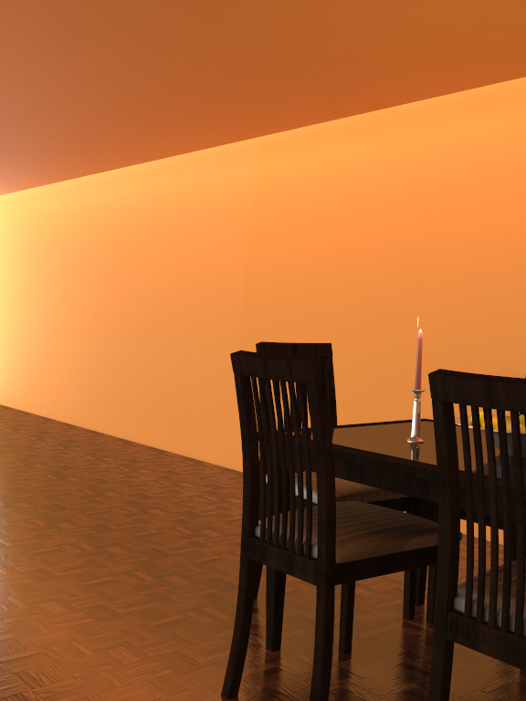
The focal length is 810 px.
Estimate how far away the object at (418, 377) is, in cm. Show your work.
Opposite edges: (419, 327), (418, 444)
Actual size ≈ 29.7 cm
Size in the image = √((419 - 418)² + (444 - 327)²) = 117 px
Distance = focal length × actual size / size in the image = 810 × 29.7 / 117 = 205.6 cm
